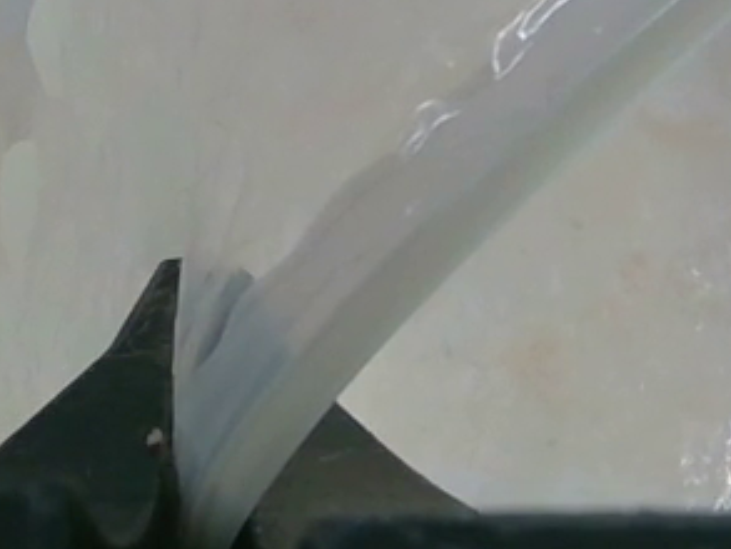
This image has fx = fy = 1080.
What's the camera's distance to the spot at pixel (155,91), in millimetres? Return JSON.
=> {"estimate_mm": 306}
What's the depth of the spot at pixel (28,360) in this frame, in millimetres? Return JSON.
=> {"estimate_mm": 299}
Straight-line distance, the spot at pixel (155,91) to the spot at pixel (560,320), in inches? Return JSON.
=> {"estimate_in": 6.0}
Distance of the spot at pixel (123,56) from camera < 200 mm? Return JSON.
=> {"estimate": false}
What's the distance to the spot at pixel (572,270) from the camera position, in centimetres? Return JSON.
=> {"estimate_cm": 36.8}
